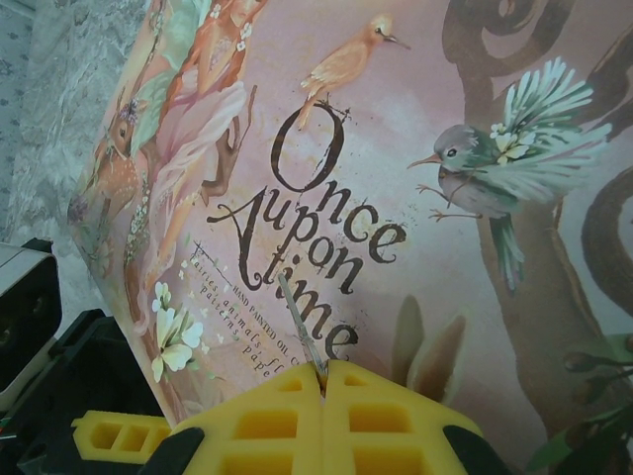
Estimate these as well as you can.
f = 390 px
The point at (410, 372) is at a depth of nine centimetres.
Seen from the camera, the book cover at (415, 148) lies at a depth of nine centimetres.
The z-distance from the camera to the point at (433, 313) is nine centimetres.
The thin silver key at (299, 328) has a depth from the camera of eleven centimetres.
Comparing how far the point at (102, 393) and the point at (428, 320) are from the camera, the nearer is the point at (428, 320).
